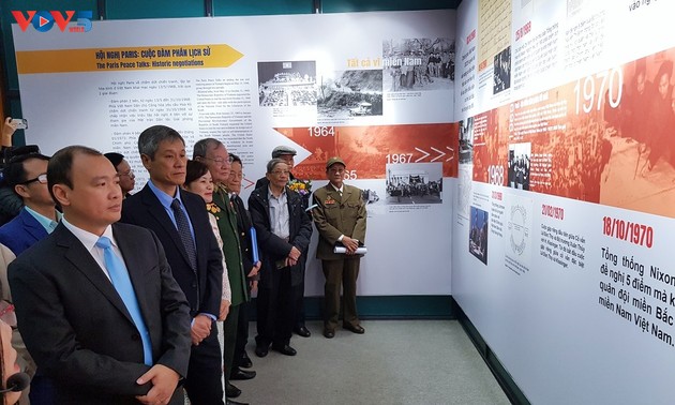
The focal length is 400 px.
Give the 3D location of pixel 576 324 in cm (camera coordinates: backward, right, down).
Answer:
(-182, 108, 55)

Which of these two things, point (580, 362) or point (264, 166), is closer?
point (580, 362)

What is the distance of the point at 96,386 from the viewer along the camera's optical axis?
3.80 ft

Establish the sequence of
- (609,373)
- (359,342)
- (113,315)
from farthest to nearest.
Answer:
(359,342)
(609,373)
(113,315)

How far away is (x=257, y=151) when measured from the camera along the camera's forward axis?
4004mm

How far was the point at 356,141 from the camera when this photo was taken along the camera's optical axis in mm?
3988

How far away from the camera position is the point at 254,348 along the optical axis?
3564mm

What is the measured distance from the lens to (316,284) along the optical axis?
412 centimetres

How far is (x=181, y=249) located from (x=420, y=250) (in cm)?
277

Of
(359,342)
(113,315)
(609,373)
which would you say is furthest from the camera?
(359,342)

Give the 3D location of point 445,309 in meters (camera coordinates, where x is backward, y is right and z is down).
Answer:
(-4.15, 1.11, 1.10)

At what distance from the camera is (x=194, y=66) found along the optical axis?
3.90 meters

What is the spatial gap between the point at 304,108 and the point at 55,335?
317 centimetres

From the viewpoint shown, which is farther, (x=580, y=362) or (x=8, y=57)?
(x=8, y=57)

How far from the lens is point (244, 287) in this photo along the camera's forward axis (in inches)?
99.4

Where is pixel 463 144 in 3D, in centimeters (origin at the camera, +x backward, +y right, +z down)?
(-364, 114, -53)

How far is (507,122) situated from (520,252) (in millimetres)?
833

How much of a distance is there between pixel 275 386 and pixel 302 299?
995 millimetres

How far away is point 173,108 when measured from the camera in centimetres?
395

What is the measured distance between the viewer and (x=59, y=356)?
1109 mm

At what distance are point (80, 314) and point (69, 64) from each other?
372 cm

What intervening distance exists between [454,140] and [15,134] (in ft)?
14.3

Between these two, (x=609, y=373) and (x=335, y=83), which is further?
(x=335, y=83)
